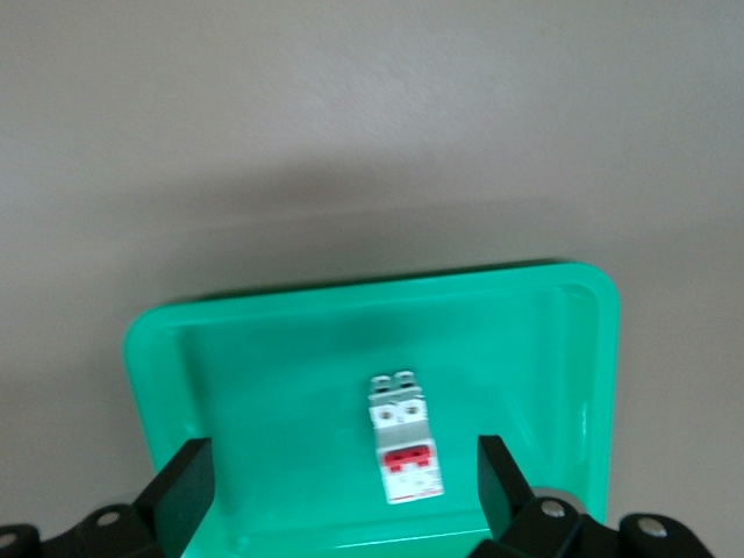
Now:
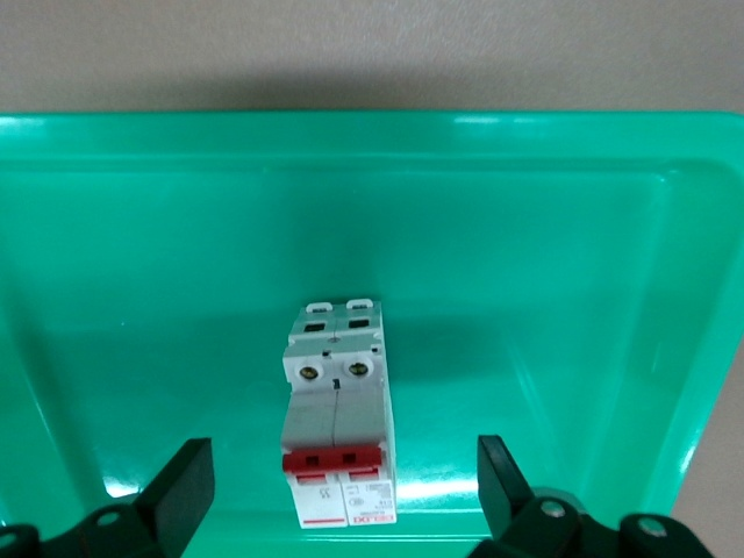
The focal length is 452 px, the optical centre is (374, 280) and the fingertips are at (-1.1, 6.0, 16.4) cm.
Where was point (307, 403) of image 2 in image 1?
[388, 432]
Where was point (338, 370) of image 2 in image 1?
[402, 411]
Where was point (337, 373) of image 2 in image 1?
[402, 413]
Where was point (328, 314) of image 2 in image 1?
[387, 382]
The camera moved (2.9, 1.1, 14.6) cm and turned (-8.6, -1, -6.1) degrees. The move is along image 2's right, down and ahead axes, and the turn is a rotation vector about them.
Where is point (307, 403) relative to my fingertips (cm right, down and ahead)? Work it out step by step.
Match in image 1: (388, 432)
Lens distortion: small
Without the rotation = (388, 432) rotated by (8.6, 1, 6.1) degrees = (383, 361)
Shift in x = 383 − 307 = 76 px
Pixels from centre = 383 − 374 = 9 px
Depth = (focal length × move right − pixels from centre × move ahead) ÷ shift = (452 × 2.9 − 9 × 14.6) ÷ 76 = (1310.8 − 131.4) ÷ 76 = 1179.4 ÷ 76 = 15.5 cm
Right of the camera = (x − centre x) × depth ÷ focal length = (307 − 374) × 15.5 ÷ 452 = -2.3 cm
Down from the camera = (y − centre y) × depth ÷ focal length = (403 − 280) × 15.5 ÷ 452 = 4.2 cm
From the fingertips = (right, down, depth) − fingertips = (-2.3, 4.2, 15.5) − (-1.1, 6.0, 16.4) = (-1.2, -1.8, -0.9) cm
Between the fingers? no
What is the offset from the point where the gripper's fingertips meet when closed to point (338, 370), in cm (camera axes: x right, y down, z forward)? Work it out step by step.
Match in image 1: (402, 411)
Lens distortion: small
Without the rotation = (402, 411) rotated by (8.6, 1, 6.1) degrees = (399, 343)
Shift in x = 399 − 338 = 61 px
Pixels from centre = 399 − 374 = 25 px
Depth = (focal length × move right − pixels from centre × move ahead) ÷ shift = (452 × 2.9 − 25 × 14.6) ÷ 61 = (1310.8 − 365) ÷ 61 = 945.8 ÷ 61 = 15.5 cm
Right of the camera = (x − centre x) × depth ÷ focal length = (338 − 374) × 15.5 ÷ 452 = -1.2 cm
Down from the camera = (y − centre y) × depth ÷ focal length = (370 − 280) × 15.5 ÷ 452 = 3.1 cm
From the fingertips = (right, down, depth) − fingertips = (-1.2, 3.1, 15.5) − (-1.1, 6.0, 16.4) = (-0.1, -2.9, -0.9) cm
Between the fingers? no
